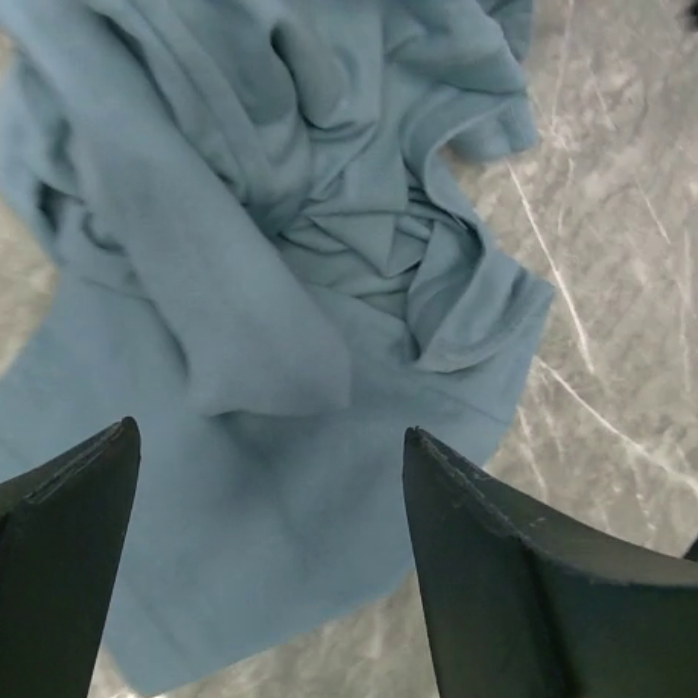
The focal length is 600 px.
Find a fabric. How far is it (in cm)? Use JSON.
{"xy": [286, 292], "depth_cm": 19.6}
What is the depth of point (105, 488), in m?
0.123
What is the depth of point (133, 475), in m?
0.145
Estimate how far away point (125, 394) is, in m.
0.266
